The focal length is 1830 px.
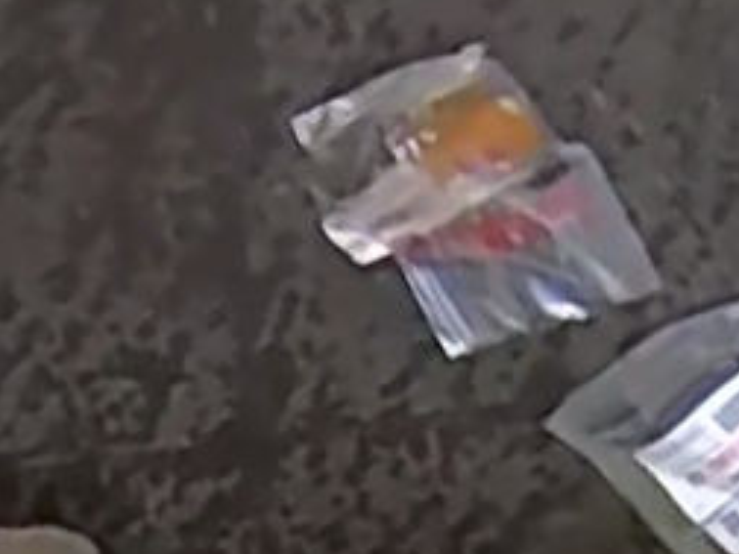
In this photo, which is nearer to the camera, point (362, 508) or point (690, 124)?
point (362, 508)

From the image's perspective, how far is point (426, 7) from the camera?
29.97 inches

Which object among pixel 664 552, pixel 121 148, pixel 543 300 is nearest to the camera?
pixel 664 552

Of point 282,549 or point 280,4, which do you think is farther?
point 280,4

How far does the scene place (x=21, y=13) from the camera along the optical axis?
2.577 feet

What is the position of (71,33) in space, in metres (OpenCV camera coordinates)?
(-0.122, -0.100, 0.769)

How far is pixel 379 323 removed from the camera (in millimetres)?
667

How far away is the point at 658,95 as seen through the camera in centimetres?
72.0

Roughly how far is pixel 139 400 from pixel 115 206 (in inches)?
3.55

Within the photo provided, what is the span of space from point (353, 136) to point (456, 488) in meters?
0.16

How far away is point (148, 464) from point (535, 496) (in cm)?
13.5

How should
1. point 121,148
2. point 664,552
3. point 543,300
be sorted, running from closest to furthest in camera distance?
point 664,552
point 543,300
point 121,148

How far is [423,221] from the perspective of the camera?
2.186 feet

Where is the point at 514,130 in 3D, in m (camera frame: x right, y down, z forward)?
(0.055, -0.056, 0.702)

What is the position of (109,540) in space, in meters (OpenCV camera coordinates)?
(-0.088, 0.089, 0.621)

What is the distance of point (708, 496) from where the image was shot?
1.972 feet

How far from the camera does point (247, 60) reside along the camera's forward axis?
0.75 metres

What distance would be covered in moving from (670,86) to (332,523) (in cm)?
23.0

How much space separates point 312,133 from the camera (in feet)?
2.35

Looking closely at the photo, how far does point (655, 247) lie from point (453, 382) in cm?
9.2

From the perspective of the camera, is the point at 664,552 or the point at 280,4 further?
the point at 280,4

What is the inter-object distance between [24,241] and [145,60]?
0.327 feet

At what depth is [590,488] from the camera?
0.61 meters
